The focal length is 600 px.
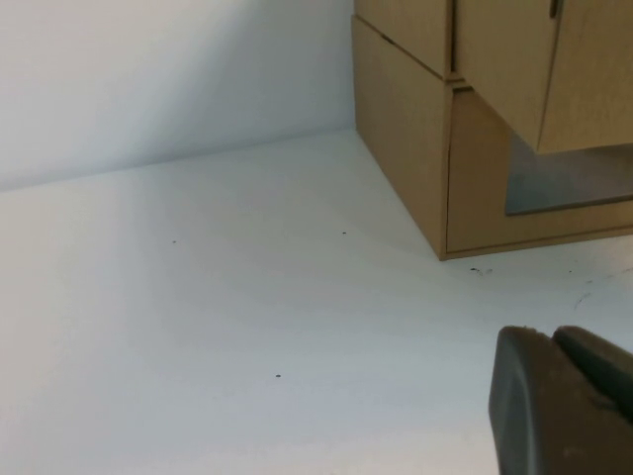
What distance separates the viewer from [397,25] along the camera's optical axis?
0.428 meters

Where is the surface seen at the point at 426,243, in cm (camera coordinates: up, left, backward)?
(0.1, -8.4, -43.1)

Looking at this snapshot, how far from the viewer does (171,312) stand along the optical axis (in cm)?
38.3

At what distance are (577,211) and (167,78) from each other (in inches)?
14.66

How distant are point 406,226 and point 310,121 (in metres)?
0.204

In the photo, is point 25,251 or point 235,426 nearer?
point 235,426

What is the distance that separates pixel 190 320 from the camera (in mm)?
375

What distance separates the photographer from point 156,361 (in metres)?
0.344

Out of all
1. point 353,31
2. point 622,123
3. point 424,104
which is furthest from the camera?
point 353,31

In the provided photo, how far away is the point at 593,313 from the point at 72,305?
325 mm

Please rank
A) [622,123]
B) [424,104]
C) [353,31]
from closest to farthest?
[622,123] < [424,104] < [353,31]

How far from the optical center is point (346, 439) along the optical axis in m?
0.288

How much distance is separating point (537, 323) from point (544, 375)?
0.889 feet

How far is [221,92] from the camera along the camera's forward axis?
0.577 m

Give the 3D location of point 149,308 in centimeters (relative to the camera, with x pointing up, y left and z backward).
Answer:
(-4.1, 10.4, -39.0)

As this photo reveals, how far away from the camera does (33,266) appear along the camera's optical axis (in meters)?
0.447

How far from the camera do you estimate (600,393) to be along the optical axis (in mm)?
90

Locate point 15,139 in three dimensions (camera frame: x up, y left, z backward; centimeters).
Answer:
(9.8, 27.2, -55.8)

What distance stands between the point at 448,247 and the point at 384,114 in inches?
5.74

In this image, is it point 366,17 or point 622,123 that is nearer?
point 622,123

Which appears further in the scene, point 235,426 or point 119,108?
point 119,108

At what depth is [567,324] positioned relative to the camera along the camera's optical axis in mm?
344
